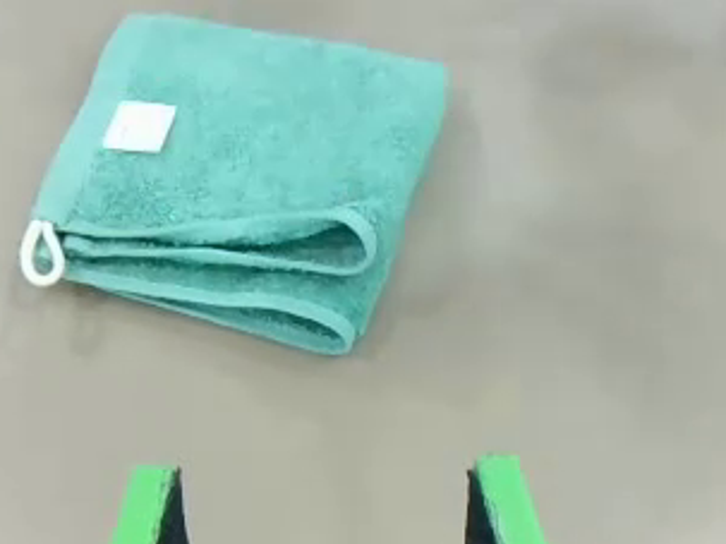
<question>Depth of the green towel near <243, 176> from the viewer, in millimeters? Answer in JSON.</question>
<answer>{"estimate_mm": 434}</answer>
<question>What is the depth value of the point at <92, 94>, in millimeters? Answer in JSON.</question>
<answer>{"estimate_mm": 438}</answer>
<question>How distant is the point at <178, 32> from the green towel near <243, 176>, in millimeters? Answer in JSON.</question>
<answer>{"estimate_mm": 102}</answer>
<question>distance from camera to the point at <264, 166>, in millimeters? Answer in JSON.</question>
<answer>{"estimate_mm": 438}</answer>
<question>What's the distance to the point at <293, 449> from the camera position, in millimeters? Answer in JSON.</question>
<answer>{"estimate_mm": 360}</answer>
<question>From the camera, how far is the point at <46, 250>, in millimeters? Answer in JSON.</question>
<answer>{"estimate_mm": 391}</answer>
